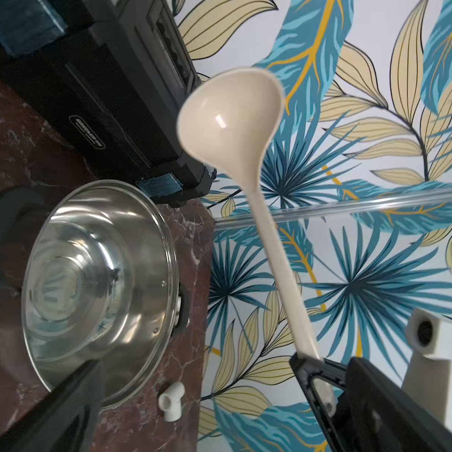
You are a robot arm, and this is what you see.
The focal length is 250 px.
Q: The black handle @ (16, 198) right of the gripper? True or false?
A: False.
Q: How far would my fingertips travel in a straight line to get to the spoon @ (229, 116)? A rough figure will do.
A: Around 0.18 m.
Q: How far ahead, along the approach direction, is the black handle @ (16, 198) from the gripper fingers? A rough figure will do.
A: Around 0.14 m.
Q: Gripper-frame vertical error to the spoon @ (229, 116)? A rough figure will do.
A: 0.07 m up.
